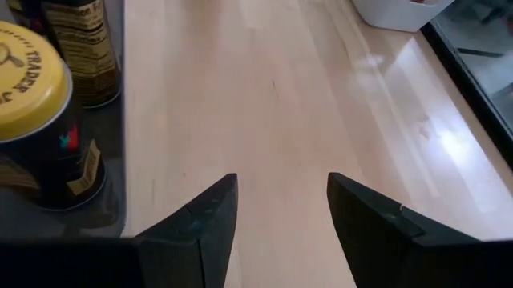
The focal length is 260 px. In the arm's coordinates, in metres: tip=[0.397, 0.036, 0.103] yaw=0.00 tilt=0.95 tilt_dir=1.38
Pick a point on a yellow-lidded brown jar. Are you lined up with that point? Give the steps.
Yellow-lidded brown jar: pixel (52, 169)
Going straight down, the gripper lands at: (231, 239)
Offset right in the image ≈ -0.099 m
Offset up in the image ≈ 0.011 m
Image right, in the arm's axes = (cos(yaw), sin(yaw)) = (cos(0.00), sin(0.00)) = (1.000, 0.000)
Image up, in the arm's axes = (-sin(yaw), cos(yaw)) = (0.000, 1.000)
Move = offset right × image right + offset up × image up = -0.099 × (1.000, 0.000) + 0.011 × (0.000, 1.000) = (-0.099, 0.011) m
New position = tip + move = (0.397, 0.036) + (-0.099, 0.011) = (0.298, 0.047) m
Distance to move = √((-0.099)² + 0.011²) = 0.100 m
Lined up (within 0.02 m)? 0.100 ≥ 0.02, so no
